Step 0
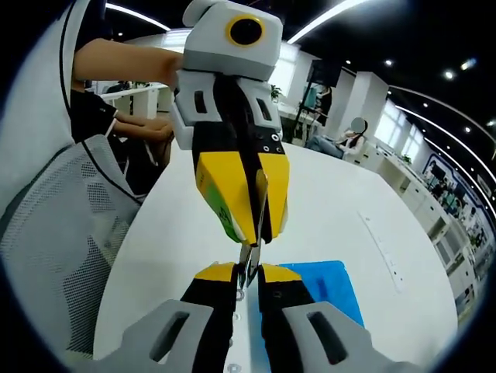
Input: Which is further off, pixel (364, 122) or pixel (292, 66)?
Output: pixel (292, 66)
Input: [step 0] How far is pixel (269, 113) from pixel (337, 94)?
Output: around 494.1 cm
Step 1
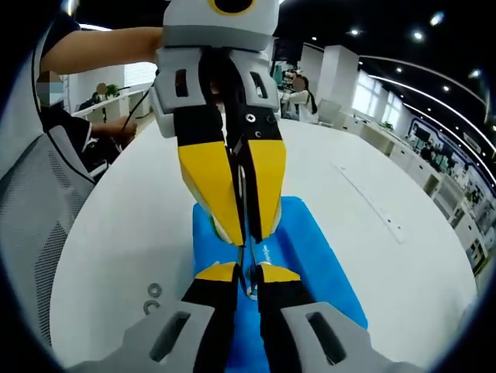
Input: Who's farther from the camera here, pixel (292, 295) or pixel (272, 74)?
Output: pixel (272, 74)
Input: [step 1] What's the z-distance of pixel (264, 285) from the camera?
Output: around 7.7 cm
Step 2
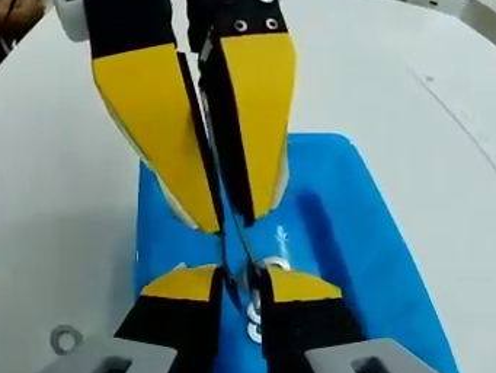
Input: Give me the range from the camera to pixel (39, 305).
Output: around 13.7 cm
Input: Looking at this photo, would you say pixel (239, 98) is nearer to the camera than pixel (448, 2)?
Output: yes
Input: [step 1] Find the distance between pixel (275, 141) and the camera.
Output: around 8.0 cm
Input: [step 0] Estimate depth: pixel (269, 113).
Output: around 10.9 cm
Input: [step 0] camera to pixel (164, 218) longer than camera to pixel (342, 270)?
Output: yes
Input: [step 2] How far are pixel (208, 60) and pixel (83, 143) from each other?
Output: around 18.6 cm
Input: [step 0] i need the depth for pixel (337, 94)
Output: around 351.5 cm
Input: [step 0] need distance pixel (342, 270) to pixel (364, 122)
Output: around 254.1 cm
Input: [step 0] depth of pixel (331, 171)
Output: around 63.6 cm
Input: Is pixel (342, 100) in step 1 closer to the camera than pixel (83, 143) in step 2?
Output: no
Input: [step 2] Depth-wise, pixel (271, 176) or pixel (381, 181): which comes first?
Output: pixel (271, 176)
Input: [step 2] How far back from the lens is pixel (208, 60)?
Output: around 7.9 cm
